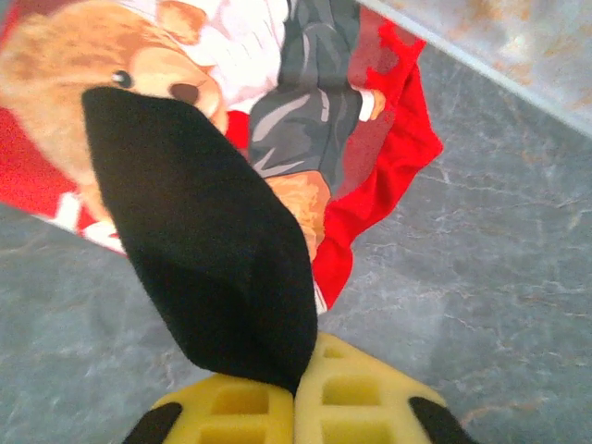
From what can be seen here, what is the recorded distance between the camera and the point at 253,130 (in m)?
0.204

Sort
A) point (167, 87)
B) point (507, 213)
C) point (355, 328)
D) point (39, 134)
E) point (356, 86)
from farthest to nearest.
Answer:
point (507, 213) → point (355, 328) → point (356, 86) → point (167, 87) → point (39, 134)

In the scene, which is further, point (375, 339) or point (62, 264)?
point (375, 339)

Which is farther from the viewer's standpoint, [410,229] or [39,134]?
[410,229]

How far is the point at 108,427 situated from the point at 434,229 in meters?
0.258

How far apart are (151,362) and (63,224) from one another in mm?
97

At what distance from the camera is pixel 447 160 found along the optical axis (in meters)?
0.292

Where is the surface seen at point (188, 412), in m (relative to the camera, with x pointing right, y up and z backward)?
(-0.018, -0.032, -0.062)

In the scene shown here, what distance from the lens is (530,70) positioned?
1.039 feet

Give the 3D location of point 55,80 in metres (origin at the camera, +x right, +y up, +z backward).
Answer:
(-0.118, 0.071, -0.180)

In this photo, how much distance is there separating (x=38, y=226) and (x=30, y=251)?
1.5cm

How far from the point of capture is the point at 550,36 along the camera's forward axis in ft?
0.943

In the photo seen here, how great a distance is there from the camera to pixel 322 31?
0.224 meters

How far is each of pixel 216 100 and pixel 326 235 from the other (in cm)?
10.0

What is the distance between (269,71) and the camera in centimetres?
21.6

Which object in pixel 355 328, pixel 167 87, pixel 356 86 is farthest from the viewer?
pixel 355 328

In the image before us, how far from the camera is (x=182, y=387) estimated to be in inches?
8.90

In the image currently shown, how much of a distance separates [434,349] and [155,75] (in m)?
0.266

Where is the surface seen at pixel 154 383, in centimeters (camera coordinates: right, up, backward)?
(-8.5, -9.9, -22.2)

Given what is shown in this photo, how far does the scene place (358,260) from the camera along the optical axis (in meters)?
0.264

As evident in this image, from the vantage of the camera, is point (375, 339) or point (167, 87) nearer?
point (167, 87)

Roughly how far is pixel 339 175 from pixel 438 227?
11.6 cm

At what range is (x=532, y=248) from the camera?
12.12 inches
